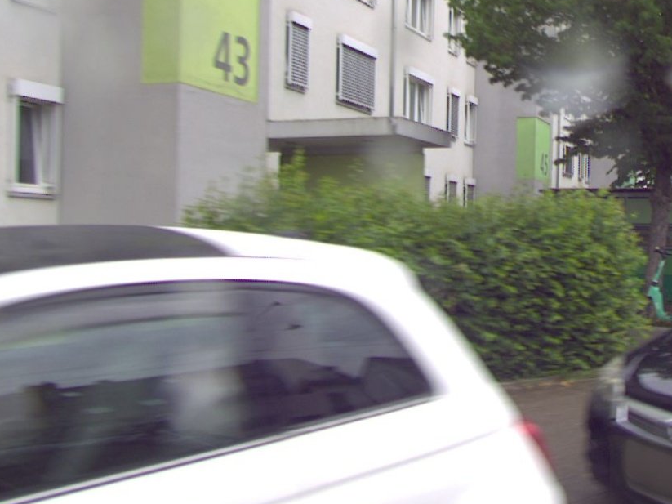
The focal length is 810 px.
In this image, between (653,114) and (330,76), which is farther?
(330,76)

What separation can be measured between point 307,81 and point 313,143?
13.7ft

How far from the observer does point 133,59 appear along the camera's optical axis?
478 inches

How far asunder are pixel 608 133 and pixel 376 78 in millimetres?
9506

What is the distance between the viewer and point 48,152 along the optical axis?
504 inches

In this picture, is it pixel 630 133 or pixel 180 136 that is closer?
pixel 180 136

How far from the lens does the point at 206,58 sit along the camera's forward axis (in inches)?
479

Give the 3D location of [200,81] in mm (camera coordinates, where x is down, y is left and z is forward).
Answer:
(-2364, 1895, 12120)

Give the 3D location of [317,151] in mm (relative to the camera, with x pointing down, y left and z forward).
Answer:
(-1732, 289, 14745)

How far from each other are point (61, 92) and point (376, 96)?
32.7 feet

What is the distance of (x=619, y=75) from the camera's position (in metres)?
12.3

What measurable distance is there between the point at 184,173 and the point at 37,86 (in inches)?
96.9

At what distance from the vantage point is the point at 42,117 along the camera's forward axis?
12823mm

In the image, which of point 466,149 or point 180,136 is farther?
point 466,149

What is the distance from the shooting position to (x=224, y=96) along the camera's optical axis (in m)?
12.5

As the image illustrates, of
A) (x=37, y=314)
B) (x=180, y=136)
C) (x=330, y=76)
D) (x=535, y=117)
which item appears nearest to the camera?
(x=37, y=314)

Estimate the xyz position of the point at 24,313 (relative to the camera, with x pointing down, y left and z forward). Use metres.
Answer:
(0.12, 0.63, 1.79)

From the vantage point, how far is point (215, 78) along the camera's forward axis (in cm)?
1235

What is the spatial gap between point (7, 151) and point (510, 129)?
18071 millimetres

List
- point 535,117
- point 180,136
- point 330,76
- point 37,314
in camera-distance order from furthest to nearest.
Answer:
point 535,117 → point 330,76 → point 180,136 → point 37,314

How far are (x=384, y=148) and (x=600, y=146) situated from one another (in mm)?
3726

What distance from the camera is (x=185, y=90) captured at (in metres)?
11.8

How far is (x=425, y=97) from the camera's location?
24.2 m
